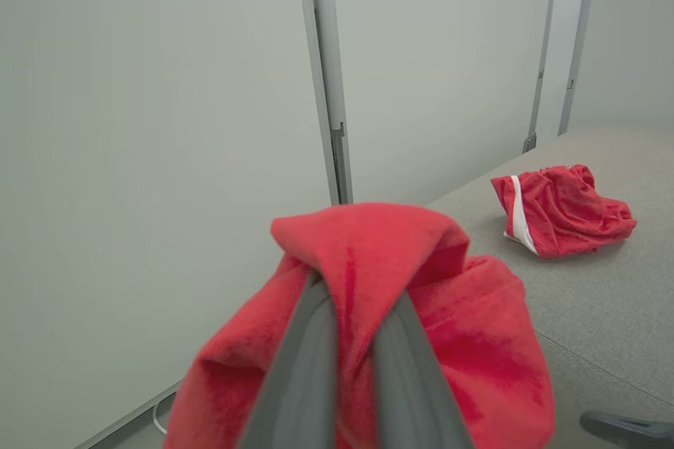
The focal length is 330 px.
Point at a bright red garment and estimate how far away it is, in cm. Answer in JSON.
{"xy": [563, 221], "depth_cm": 45.3}
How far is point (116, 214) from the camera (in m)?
0.521
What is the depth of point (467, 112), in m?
1.113
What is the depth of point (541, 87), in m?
1.398
